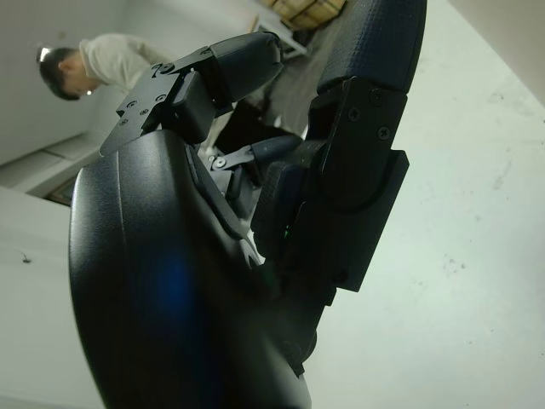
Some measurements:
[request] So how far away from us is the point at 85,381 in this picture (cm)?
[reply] 116.8 centimeters
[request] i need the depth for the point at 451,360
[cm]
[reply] 15.0 centimeters
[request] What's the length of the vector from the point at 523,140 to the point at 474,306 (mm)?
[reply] 107 millimeters
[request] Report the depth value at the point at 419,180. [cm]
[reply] 21.3 centimeters
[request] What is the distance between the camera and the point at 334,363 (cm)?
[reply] 22.6 centimeters
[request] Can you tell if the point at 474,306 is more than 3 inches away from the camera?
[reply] yes
